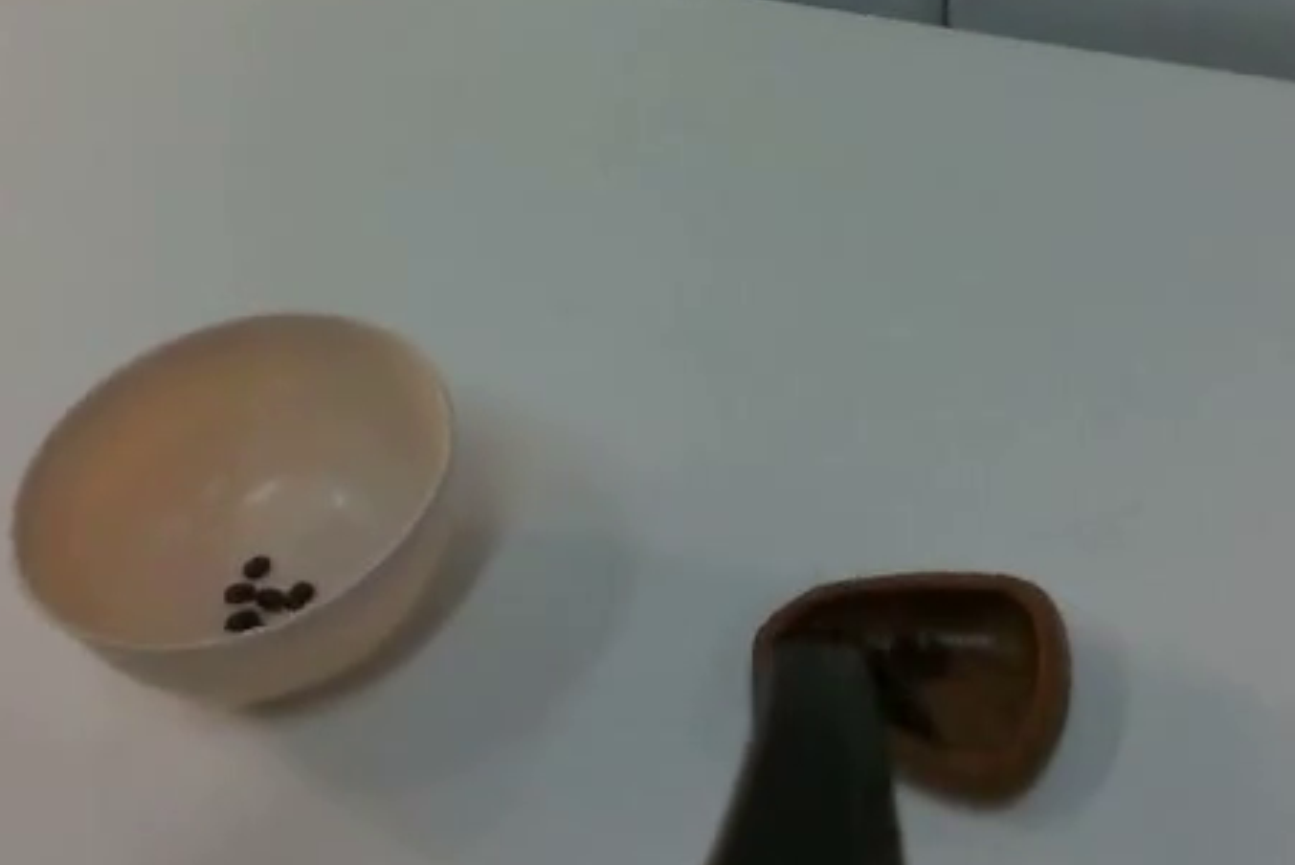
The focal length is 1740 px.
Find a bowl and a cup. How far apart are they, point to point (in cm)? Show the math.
Bowl: at (239, 498), depth ≈ 63.7 cm
Cup: at (983, 682), depth ≈ 53.9 cm
Gap in the image plane ≈ 25.4 cm
Depth gap = 63.7 - 53.9 = 9.8 cm
Total distance = √(gap in the image plane² + depth gap²) = √(25.4² + 9.8²) = 27.2 cm
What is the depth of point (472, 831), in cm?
53.2
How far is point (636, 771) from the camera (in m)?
0.54
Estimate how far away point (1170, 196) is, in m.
0.71
